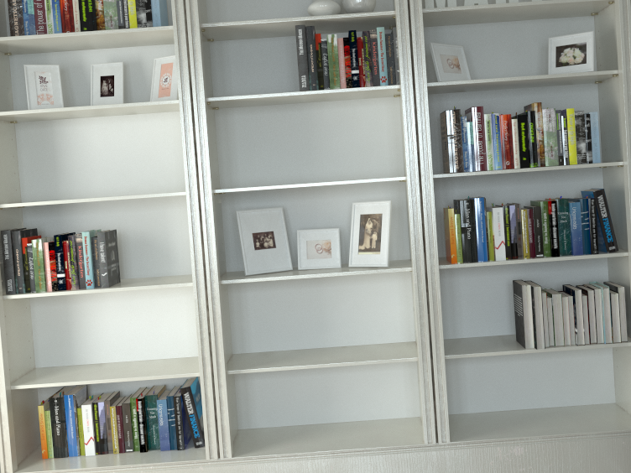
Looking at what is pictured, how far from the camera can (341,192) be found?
3.64 metres

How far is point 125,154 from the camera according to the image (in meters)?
3.66

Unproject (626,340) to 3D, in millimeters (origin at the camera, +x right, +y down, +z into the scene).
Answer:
(1407, 473, 3334)

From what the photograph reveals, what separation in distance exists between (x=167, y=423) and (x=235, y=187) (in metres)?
1.15

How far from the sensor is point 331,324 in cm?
369

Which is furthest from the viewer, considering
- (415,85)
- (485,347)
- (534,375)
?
(534,375)

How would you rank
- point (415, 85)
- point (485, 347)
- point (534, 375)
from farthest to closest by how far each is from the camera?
point (534, 375) > point (485, 347) > point (415, 85)

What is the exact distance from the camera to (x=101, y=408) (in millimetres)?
3526

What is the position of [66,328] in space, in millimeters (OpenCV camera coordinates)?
(-1221, 450, 3731)

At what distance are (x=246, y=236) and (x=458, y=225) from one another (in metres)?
0.98

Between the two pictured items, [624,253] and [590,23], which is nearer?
[624,253]

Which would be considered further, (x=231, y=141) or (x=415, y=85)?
(x=231, y=141)

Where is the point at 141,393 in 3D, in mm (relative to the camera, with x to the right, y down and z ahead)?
(-813, 734, 3548)

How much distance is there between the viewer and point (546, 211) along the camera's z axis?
3.33 metres

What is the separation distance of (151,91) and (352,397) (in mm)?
1762

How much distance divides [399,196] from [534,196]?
0.66m

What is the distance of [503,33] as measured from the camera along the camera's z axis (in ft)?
11.7

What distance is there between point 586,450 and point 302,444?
1274 mm

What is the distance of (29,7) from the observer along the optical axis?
3413 mm

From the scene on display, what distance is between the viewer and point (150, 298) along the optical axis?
12.2 feet

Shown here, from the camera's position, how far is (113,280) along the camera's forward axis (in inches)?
137

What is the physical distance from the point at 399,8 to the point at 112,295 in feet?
6.36

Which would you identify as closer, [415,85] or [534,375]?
[415,85]
